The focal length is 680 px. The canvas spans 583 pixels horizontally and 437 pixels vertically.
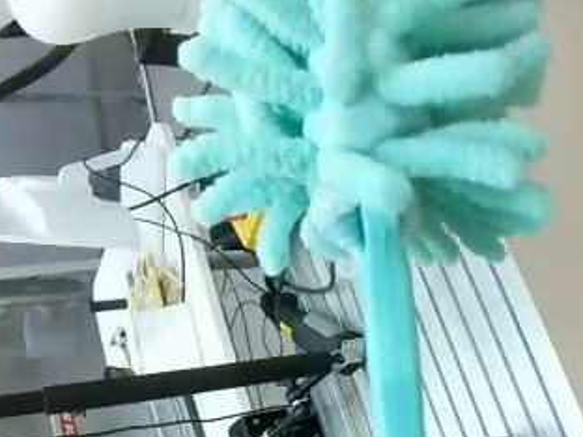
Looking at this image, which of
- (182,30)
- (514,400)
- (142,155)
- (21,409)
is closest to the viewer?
(21,409)

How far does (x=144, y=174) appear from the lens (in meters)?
1.04

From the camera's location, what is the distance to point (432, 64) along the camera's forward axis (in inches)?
5.34

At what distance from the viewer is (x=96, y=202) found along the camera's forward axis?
0.87 metres

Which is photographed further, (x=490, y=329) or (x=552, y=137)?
(x=490, y=329)

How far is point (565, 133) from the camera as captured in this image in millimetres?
364

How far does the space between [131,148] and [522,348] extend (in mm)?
750

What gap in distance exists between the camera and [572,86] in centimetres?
35.8

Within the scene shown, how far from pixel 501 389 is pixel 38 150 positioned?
337.1 centimetres

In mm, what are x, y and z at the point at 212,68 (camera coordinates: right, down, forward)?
(-19, -35, 153)

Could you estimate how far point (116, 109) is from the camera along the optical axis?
3.83 meters

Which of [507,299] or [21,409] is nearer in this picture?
[21,409]

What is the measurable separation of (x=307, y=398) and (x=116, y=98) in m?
3.32

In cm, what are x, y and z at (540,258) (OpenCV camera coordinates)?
(14.8, 2.2, 37.9)

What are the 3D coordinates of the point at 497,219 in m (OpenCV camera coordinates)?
(0.049, 0.000, 0.156)

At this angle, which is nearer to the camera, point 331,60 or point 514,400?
point 331,60

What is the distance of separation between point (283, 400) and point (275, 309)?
0.418 feet

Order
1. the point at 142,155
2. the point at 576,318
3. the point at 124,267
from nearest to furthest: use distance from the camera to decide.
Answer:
1. the point at 576,318
2. the point at 142,155
3. the point at 124,267

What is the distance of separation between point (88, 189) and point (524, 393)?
2.324ft

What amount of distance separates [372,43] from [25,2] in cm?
50.4

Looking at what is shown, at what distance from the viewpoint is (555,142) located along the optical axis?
0.37m

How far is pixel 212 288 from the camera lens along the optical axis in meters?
0.91

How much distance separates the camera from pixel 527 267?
0.39m
